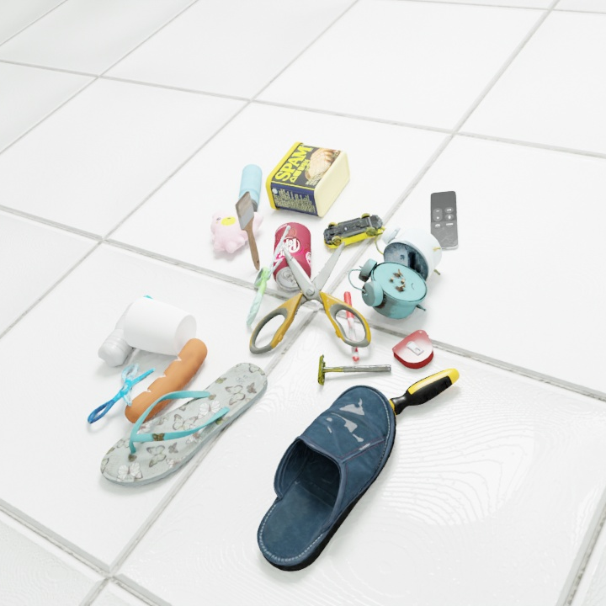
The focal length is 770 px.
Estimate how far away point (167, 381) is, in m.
1.136
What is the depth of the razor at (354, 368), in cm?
111.1
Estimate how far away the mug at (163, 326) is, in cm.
122.8
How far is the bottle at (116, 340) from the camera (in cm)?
125.6
